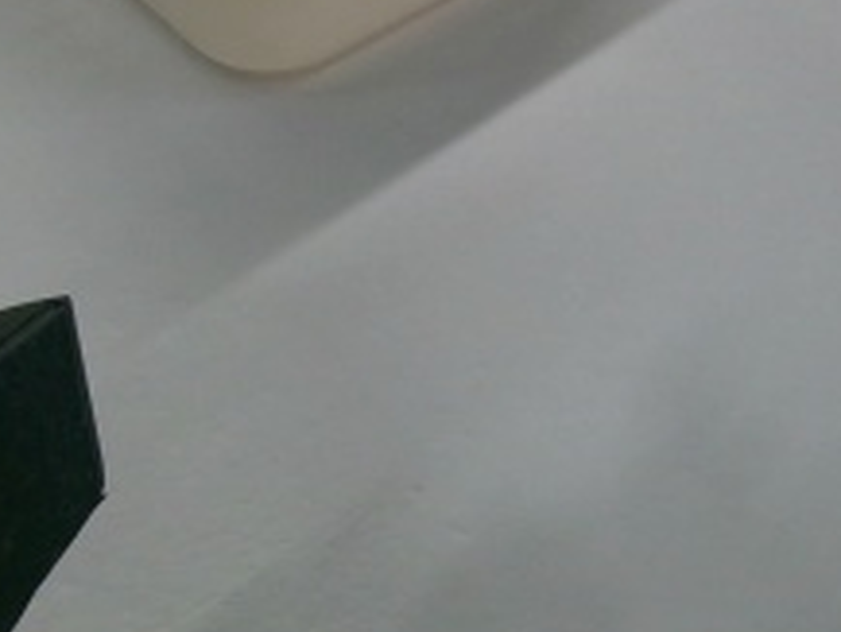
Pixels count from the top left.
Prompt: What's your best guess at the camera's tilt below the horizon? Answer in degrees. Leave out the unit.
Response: 54

